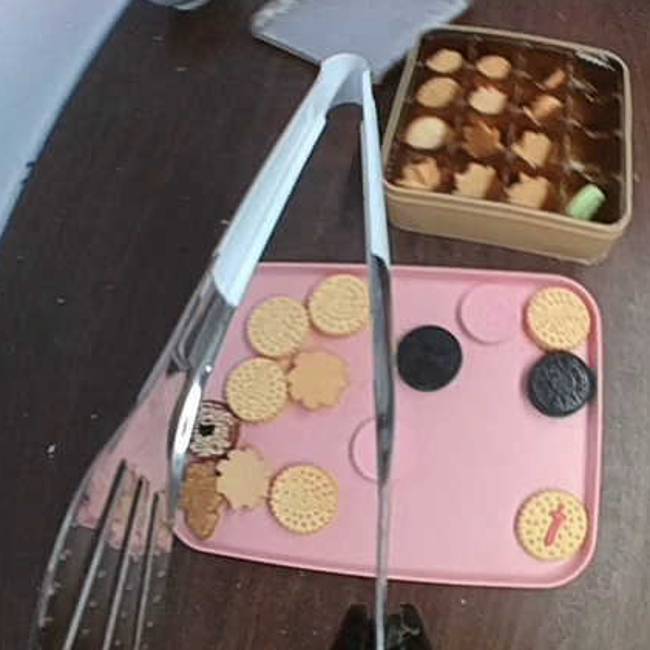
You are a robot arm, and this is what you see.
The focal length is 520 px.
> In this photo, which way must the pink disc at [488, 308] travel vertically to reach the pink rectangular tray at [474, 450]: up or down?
down
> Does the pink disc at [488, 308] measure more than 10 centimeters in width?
nope
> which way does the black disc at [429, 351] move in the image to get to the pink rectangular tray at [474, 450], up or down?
down
